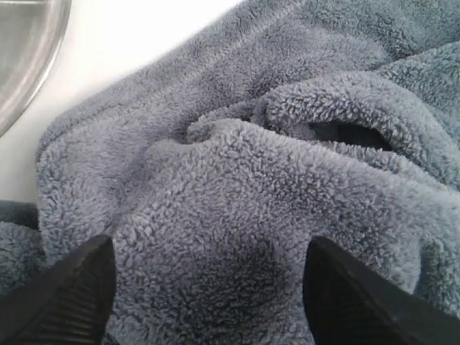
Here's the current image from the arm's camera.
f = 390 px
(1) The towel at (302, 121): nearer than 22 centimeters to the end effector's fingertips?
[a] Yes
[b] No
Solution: a
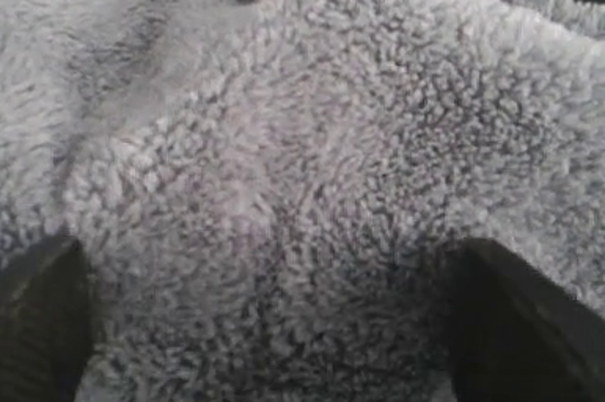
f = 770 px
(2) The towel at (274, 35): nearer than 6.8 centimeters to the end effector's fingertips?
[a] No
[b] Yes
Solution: b
